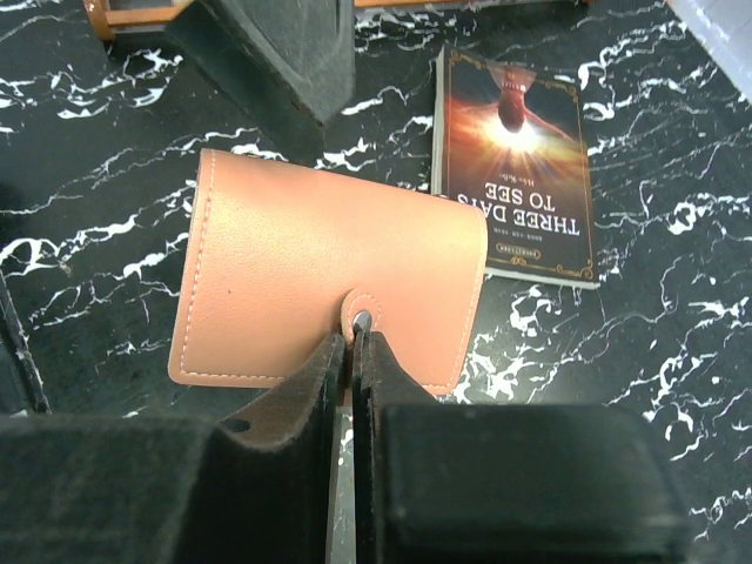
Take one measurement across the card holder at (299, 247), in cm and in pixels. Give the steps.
Actual span ~ 10.2 cm
Opposite edges: (185, 265), (475, 310)
Span in the image = sqrt((475 - 185)**2 + (310 - 265)**2) = 293 px
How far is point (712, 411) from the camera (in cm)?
36.4
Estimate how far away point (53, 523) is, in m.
0.03
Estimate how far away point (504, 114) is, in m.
0.41
